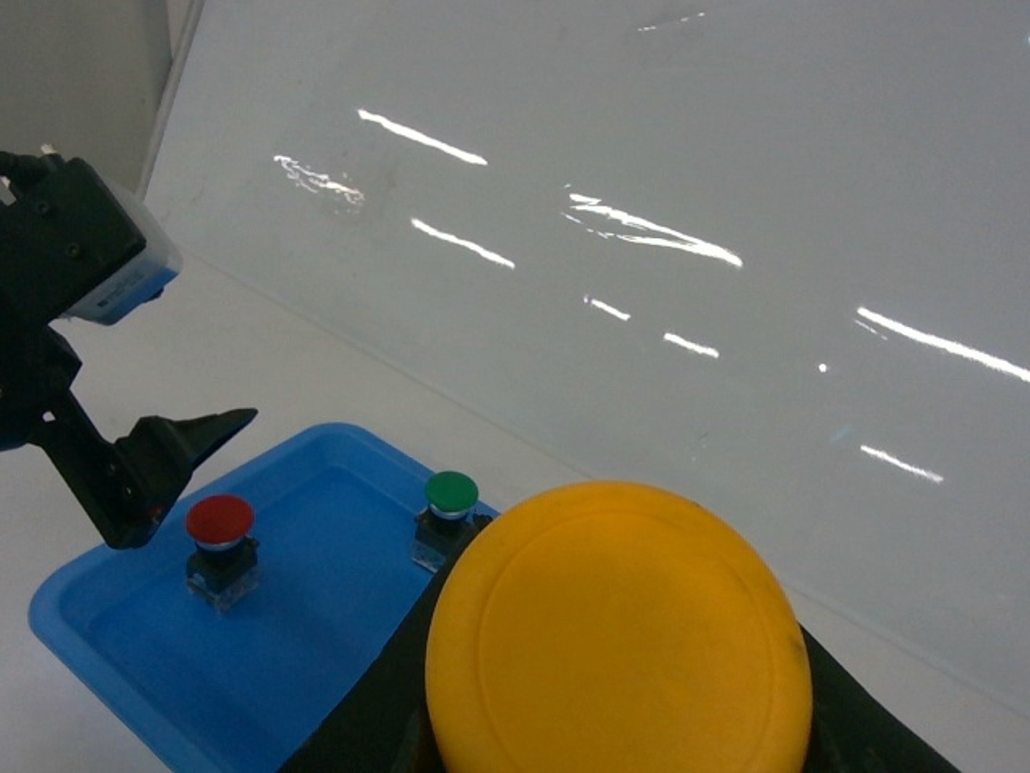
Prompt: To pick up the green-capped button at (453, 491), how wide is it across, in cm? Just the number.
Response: 4

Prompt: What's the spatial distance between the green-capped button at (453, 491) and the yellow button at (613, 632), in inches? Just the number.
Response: 15

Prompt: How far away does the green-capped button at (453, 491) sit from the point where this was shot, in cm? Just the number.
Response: 45

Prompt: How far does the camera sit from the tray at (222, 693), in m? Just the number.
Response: 0.37

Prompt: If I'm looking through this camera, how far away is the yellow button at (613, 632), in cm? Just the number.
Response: 7

